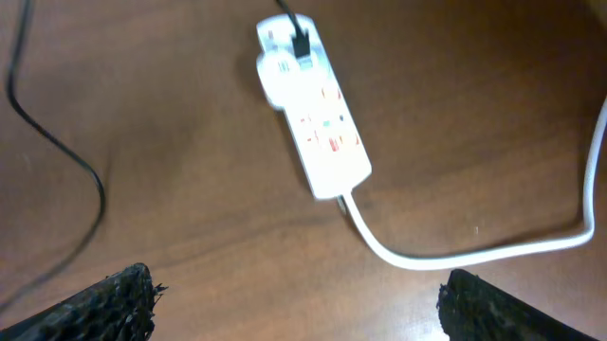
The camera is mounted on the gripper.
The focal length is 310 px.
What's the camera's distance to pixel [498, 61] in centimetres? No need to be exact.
Depth: 38 cm.
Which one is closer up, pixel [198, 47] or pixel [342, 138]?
Pixel [342, 138] is closest.
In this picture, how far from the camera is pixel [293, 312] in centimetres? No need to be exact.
Close to 30 cm.
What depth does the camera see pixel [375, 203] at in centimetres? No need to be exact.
That's 33 cm.
